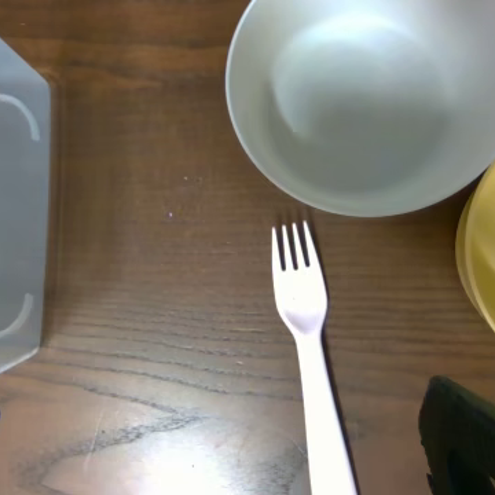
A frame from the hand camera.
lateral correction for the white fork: 49 mm right.
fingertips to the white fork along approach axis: 129 mm.
